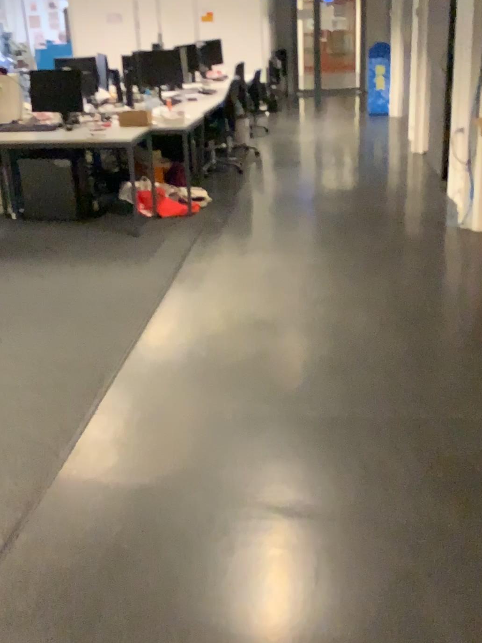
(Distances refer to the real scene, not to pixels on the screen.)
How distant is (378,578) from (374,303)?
207 cm

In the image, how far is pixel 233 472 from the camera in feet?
8.60

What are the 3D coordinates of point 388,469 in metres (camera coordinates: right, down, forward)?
(0.51, 0.51, 2.58)

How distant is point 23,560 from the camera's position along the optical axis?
2246 mm

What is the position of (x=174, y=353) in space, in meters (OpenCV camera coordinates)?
(-0.31, 0.15, 3.54)

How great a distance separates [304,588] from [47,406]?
146 centimetres

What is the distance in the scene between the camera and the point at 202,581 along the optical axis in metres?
2.12

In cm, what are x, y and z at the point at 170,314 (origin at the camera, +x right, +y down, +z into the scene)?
(-37, -4, 398)

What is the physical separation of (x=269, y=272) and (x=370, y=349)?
47.6 inches

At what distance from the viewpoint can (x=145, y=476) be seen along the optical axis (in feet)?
8.61

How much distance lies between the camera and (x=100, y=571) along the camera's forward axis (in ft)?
7.18

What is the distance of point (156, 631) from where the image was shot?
197 cm

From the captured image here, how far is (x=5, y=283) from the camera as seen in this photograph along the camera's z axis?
4.57m

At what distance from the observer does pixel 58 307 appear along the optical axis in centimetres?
415

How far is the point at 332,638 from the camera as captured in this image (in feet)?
6.26

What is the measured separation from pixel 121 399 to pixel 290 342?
884 mm
